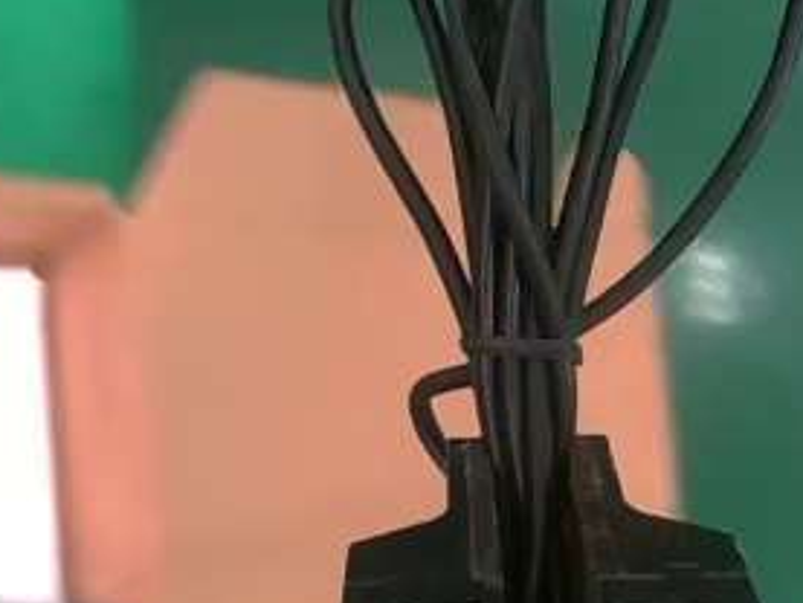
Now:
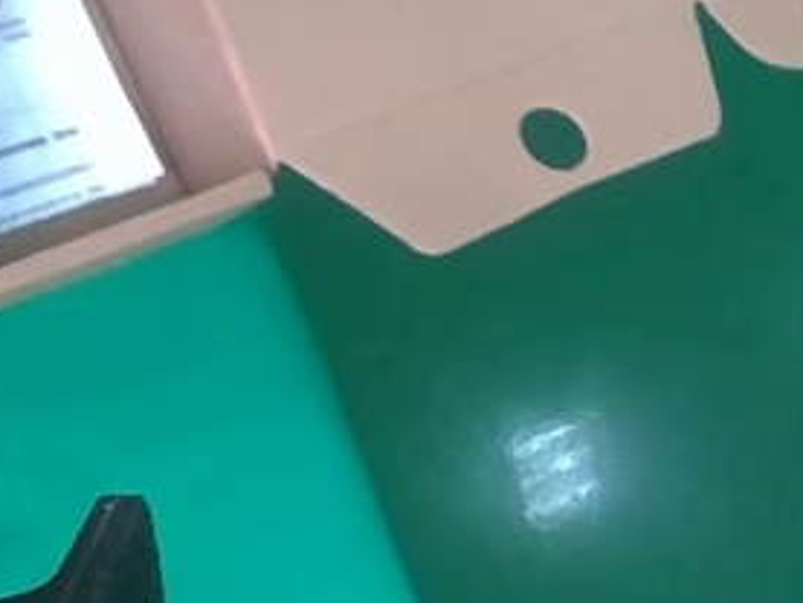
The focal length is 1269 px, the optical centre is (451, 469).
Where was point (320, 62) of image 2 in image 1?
out of view
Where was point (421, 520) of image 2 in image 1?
out of view
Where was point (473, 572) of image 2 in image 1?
out of view
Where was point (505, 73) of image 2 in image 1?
out of view
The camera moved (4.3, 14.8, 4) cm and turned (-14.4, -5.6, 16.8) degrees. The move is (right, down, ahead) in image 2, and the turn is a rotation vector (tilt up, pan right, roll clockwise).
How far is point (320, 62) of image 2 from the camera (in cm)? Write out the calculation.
Same point in image 1: out of view, so can't triangulate
Depth by eye: about 36.7 cm
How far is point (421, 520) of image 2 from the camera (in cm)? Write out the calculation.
Same point in image 1: out of view, so can't triangulate
Depth by eye: about 43.8 cm
